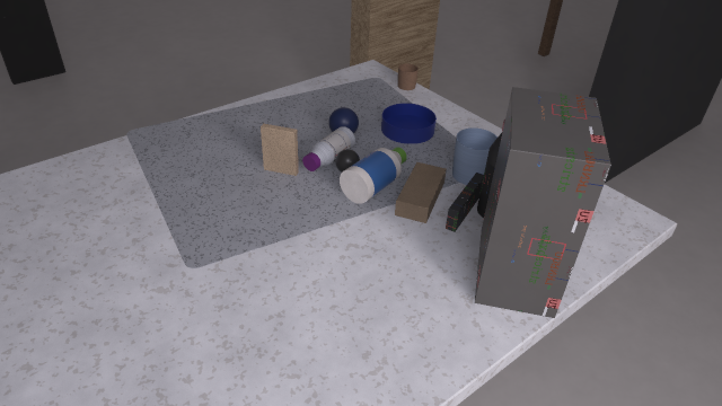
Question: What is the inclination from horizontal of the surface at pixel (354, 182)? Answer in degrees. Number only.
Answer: 90

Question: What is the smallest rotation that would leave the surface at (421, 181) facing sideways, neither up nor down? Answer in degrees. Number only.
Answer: 90

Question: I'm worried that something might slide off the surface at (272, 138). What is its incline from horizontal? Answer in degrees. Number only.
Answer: 90

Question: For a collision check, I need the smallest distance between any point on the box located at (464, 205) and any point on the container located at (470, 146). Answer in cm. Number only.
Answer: 1.4

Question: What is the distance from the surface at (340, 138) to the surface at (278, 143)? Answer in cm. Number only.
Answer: 11.8

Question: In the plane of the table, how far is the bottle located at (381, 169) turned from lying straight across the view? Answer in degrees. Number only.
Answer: 51

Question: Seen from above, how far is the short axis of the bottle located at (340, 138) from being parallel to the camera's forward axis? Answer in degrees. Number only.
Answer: 56

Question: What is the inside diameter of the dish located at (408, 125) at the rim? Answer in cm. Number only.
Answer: 10.2

